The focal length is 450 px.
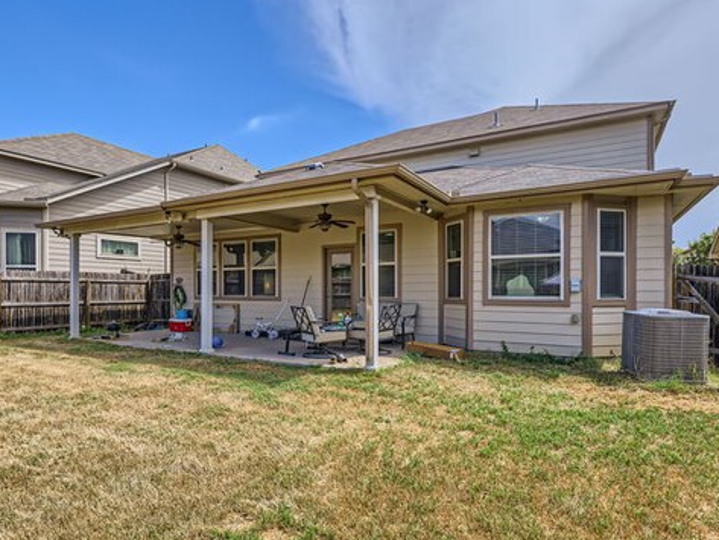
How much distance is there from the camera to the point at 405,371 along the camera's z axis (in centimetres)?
647

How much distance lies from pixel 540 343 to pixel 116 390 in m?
6.52

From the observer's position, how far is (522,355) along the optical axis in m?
7.72

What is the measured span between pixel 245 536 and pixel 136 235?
11634mm

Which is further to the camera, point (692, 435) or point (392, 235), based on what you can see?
point (392, 235)

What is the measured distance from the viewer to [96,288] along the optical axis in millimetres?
12591

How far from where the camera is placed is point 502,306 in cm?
811

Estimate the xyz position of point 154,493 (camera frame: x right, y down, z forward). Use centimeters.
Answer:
(-130, 141, 271)

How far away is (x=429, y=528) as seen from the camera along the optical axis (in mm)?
2407

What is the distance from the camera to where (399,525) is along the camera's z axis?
2426 mm

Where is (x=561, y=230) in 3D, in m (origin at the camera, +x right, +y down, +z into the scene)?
(3.28, -0.63, 7.68)

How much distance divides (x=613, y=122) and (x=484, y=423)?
987 centimetres

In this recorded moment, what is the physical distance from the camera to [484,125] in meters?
13.4

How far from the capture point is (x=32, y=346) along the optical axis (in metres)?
9.00

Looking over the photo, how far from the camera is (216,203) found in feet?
25.9

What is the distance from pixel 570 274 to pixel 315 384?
15.1ft

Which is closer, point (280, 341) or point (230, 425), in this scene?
point (230, 425)

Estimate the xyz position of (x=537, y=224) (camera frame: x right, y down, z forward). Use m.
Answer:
(2.97, -0.75, 7.88)

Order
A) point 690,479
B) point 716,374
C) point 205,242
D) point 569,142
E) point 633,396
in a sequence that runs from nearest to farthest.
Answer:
point 690,479 → point 633,396 → point 716,374 → point 205,242 → point 569,142

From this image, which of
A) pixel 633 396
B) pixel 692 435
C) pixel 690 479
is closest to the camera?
pixel 690 479

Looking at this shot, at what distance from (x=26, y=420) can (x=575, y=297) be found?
25.0 feet

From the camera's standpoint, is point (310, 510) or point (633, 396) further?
point (633, 396)

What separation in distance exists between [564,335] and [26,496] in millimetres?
7419
